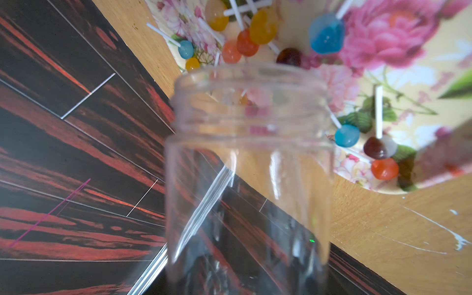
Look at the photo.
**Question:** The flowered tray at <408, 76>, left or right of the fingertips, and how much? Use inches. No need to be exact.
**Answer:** 3 inches right

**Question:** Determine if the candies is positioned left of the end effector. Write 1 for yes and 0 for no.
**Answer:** 0

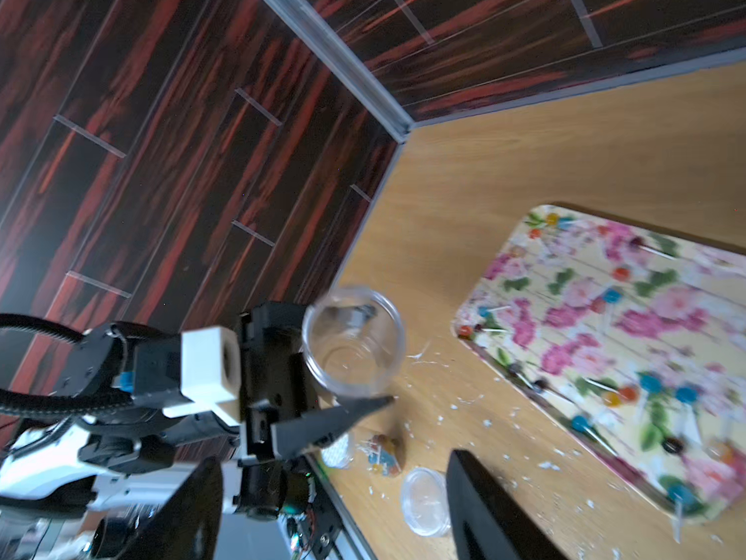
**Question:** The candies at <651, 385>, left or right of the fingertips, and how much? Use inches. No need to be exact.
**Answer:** 12 inches right

